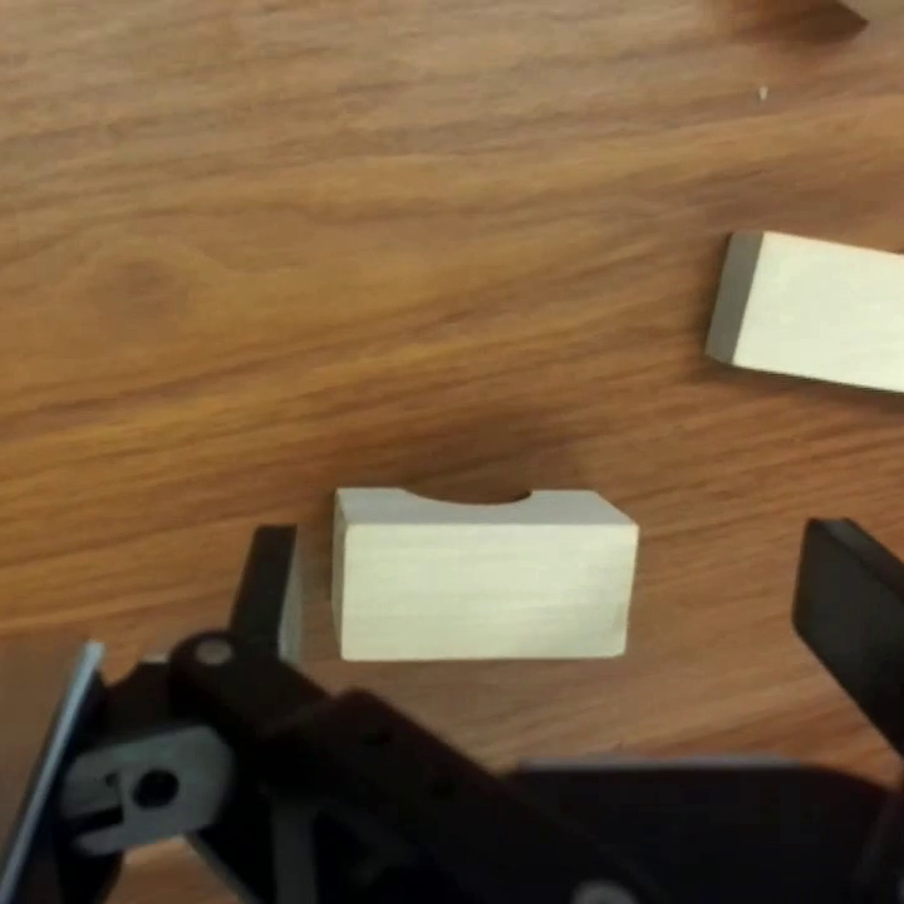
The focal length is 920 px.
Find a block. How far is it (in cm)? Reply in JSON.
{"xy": [846, 315], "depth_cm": 20.6}
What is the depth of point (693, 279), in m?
0.218
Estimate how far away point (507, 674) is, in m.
0.238
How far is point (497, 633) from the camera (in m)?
0.200
